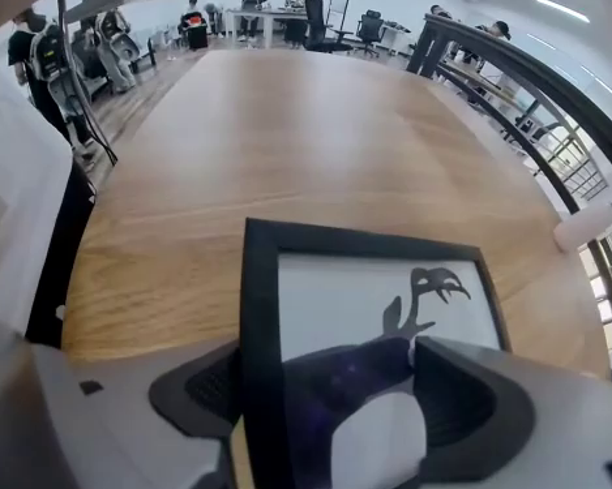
> please estimate depth for the point at [223, 129]
A: 43.5 cm B: 21.6 cm C: 10.7 cm D: 87.9 cm
B
> Depth to the point at [440, 224], please.
A: 11.9 cm B: 18.2 cm
B
> Looking at this photo, what's the depth of the point at [287, 168]?
A: 12.3 cm B: 30.2 cm C: 19.3 cm D: 47.2 cm
C
> What's the range from the camera to the point at [262, 63]?
A: 35.3 cm B: 19.6 cm
A
